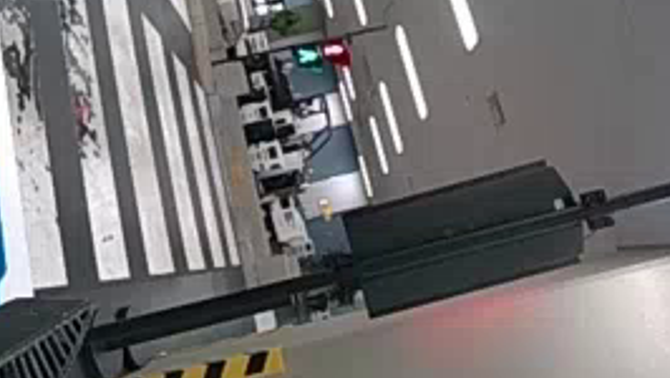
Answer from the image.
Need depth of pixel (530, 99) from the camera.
I'd say 3.908 m.
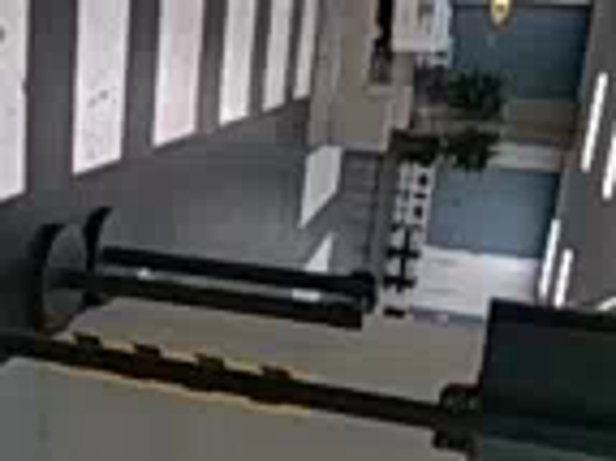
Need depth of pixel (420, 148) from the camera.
I'd say 12.790 m.
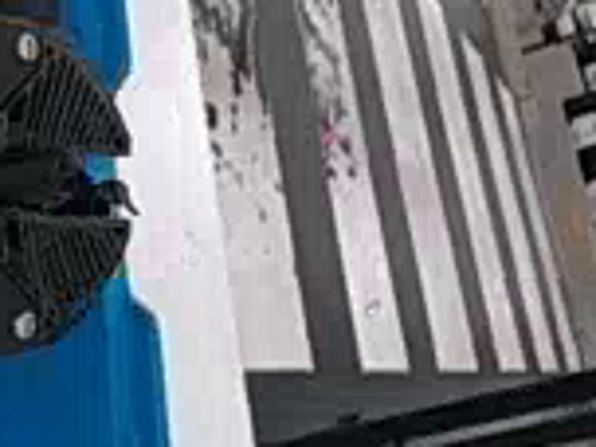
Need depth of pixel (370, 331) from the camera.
I'd say 2.701 m.
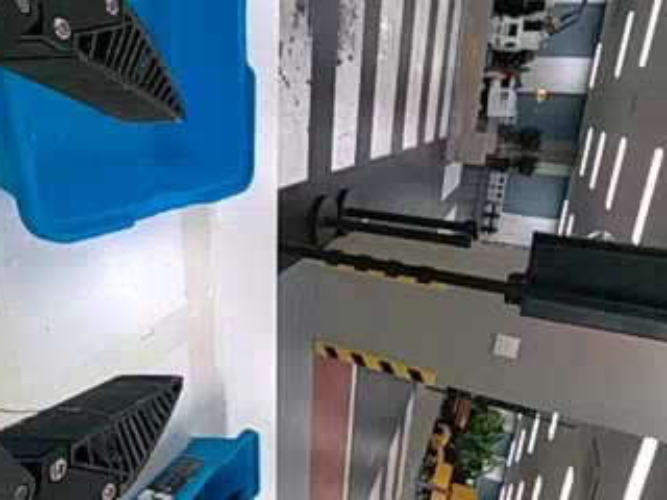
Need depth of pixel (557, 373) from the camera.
I'd say 2.387 m.
